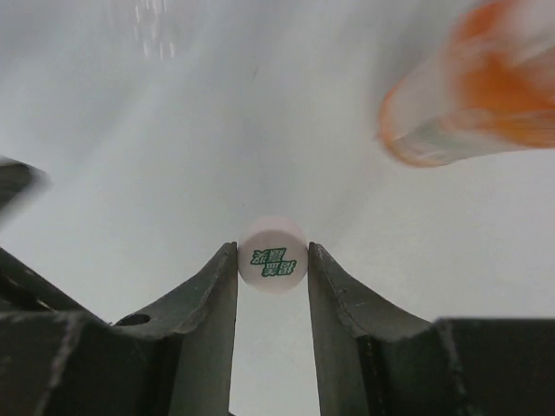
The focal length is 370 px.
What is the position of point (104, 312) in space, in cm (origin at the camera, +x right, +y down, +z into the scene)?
(-14.4, 8.7, 30.0)

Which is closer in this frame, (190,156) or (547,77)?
(547,77)

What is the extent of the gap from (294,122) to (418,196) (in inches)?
4.36

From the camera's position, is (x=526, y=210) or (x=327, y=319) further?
(x=526, y=210)

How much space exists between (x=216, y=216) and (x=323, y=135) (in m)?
0.104

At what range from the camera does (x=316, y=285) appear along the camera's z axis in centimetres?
12.2

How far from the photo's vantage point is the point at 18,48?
292 millimetres

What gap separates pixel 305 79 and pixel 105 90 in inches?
6.27

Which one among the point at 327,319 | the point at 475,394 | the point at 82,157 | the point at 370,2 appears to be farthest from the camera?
the point at 82,157

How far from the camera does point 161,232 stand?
29.3 centimetres

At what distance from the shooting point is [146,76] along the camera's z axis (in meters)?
0.287

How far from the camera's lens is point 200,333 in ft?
0.248

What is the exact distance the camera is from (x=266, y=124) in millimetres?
283

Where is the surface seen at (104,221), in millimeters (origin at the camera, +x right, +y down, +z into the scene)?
(-142, 11, 296)

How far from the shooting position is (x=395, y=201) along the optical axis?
11.04 inches

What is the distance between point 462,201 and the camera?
0.277m

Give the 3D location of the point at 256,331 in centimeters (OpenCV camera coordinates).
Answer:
(-1.7, 9.9, 29.3)

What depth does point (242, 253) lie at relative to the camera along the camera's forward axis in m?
0.143

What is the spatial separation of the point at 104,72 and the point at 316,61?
16.9 cm

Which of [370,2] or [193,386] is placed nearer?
[193,386]

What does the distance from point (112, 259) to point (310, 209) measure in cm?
16.6

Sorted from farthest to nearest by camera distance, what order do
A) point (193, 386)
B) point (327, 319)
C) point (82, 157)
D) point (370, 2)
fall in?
point (82, 157) → point (370, 2) → point (327, 319) → point (193, 386)

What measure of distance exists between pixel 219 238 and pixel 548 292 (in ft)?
0.845
